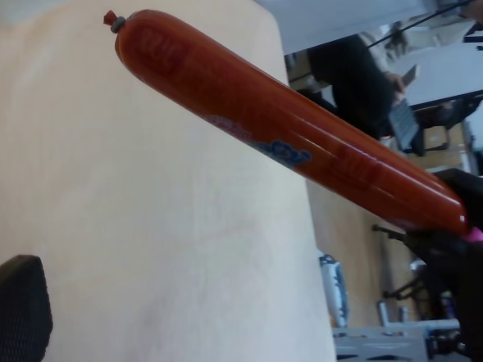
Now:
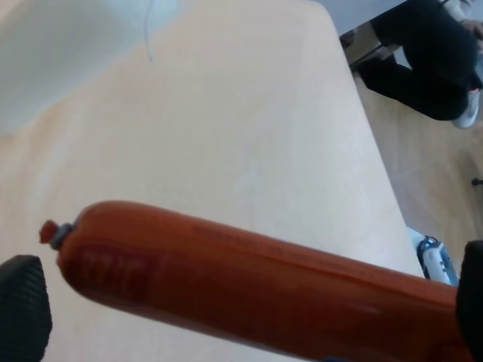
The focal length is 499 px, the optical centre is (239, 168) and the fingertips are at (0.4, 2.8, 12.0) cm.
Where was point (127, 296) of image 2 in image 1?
[164, 69]
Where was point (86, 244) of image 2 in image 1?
[146, 23]
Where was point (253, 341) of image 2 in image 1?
[233, 123]
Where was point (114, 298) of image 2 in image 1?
[152, 72]
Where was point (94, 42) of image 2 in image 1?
out of view
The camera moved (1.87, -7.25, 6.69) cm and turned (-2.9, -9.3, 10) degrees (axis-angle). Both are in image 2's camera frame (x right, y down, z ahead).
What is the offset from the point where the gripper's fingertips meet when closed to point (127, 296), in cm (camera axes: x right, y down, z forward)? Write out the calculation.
Match in image 1: (164, 69)
Lens distortion: small
Corrected for the turn = (164, 69) rotated by (2.9, 9.3, -10) degrees = (227, 52)
Parallax in y = 52 − 296 = -244 px
Pixels from centre = 52 − 168 = -116 px
Depth = (focal length × move down − pixels from centre × move ahead) / parallax = (499 × (-7.25) − (-116) × 6.69) / (-244) = (-3617.75 − (-776.04)) / (-244) = -2841.71 / (-244) = 11.6 cm
Right of the camera = (x − centre x) × depth / focal length = (127 − 239) × 11.6 / 499 = -2.6 cm
Down from the camera = (y − centre y) × depth / focal length = (296 − 168) × 11.6 / 499 = 3.0 cm
From the fingertips = (right, down, depth) − fingertips = (-2.6, 3.0, 11.6) − (0.4, 2.8, 12.0) = (-3.0, 0.2, -0.4) cm
Between the fingers? maybe
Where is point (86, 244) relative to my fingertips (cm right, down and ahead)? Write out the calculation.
Match in image 1: (146, 23)
Lens distortion: small
Corrected for the turn = (146, 23) rotated by (2.9, 9.3, -10) degrees = (201, 10)
Parallax in y = 10 − 244 = -234 px
Pixels from centre = 10 − 168 = -158 px
Depth = (focal length × move down − pixels from centre × move ahead) / parallax = (499 × (-7.25) − (-158) × 6.69) / (-234) = (-3617.75 − (-1057.02)) / (-234) = -2560.73 / (-234) = 10.9 cm
Right of the camera = (x − centre x) × depth / focal length = (86 − 239) × 10.9 / 499 = -3.3 cm
Down from the camera = (y − centre y) × depth / focal length = (244 − 168) × 10.9 / 499 = 1.7 cm
From the fingertips = (right, down, depth) − fingertips = (-3.3, 1.7, 10.9) − (0.4, 2.8, 12.0) = (-3.7, -1.1, -1.1) cm
Between the fingers? maybe
